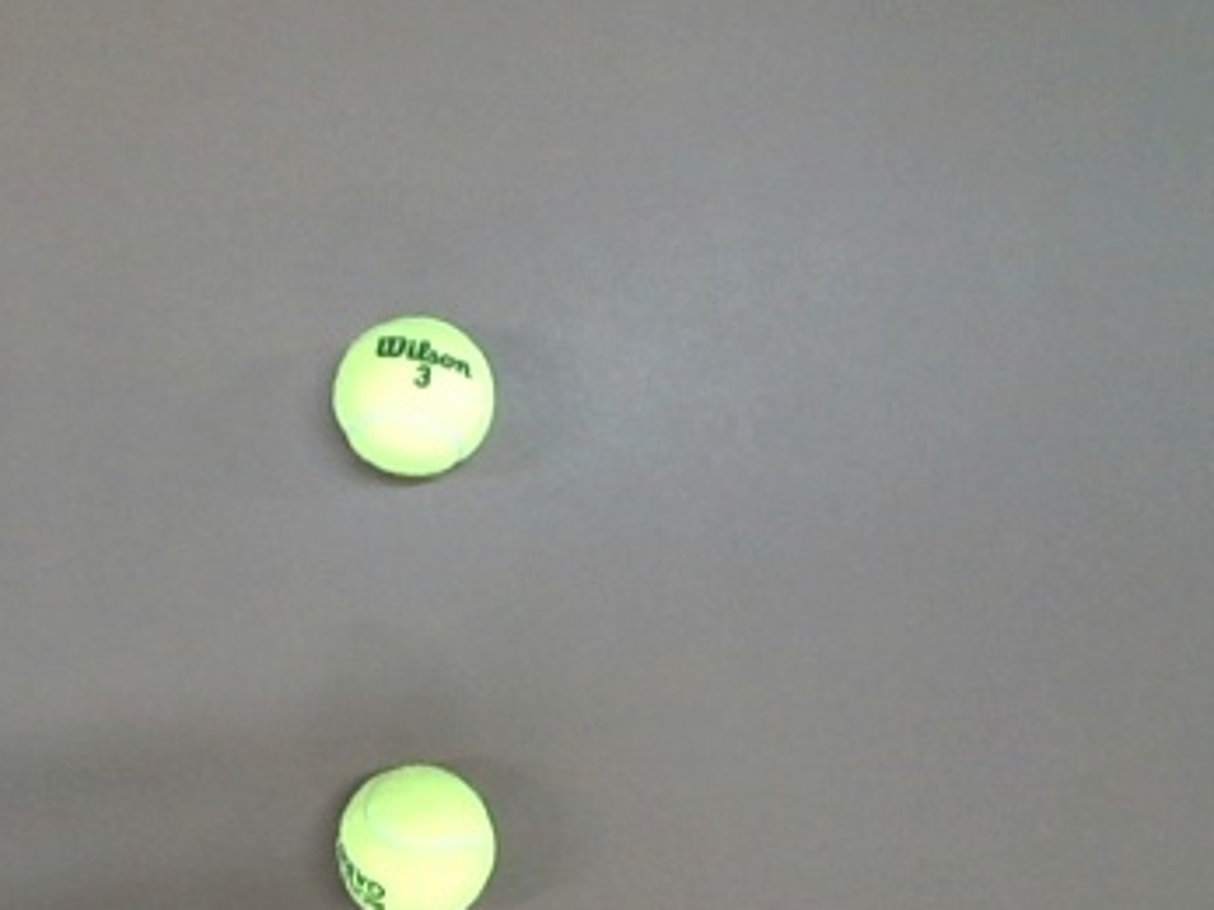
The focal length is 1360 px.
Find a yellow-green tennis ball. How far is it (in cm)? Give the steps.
Pixel: (418, 824)
Opposite edges: (337, 847), (495, 847)
Apparent span = 495 - 337 = 158 px
Physical span ≈ 6.5 cm
Depth = focal length * physical span / apparent span = 1360 * 6.5 / 158 = 55.9 cm
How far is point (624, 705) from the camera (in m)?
0.613
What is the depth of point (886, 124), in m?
0.613
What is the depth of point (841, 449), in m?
0.613
